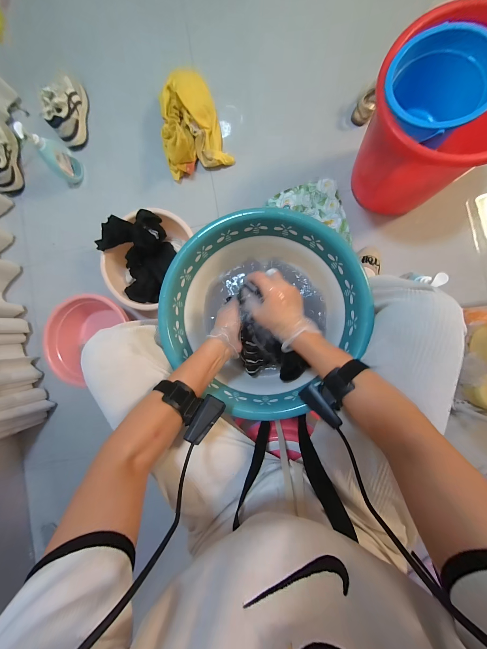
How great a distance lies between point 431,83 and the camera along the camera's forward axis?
0.538 metres

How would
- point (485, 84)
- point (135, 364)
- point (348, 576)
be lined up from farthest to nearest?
point (485, 84) > point (135, 364) > point (348, 576)

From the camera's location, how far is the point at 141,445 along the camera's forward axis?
0.283m

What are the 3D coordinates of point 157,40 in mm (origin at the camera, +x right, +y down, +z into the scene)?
(-514, -1694, 1334)

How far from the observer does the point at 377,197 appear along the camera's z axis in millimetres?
720

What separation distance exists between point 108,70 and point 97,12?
0.213 m

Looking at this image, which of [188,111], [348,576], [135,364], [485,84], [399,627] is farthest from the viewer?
[188,111]

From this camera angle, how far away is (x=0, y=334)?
83.1 cm

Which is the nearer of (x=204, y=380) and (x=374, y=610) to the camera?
(x=374, y=610)

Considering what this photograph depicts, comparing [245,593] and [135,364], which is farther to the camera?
[135,364]

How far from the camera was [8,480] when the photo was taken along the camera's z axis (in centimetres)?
89.4

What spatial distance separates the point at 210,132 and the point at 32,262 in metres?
0.873

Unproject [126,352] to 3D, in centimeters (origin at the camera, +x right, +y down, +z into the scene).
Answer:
(-17.8, 4.2, 34.3)

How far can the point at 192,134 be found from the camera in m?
0.790

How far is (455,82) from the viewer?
50.0 cm

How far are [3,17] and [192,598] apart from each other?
6.801 ft

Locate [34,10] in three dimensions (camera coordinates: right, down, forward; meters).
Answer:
(-0.978, -1.472, 1.046)

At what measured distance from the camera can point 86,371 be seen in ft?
1.096

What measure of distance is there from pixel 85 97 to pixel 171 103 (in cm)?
43.5

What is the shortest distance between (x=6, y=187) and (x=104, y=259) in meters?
0.600

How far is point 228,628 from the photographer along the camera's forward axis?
15.4 cm

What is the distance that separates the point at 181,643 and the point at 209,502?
234mm

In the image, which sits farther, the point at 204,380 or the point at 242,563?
the point at 204,380
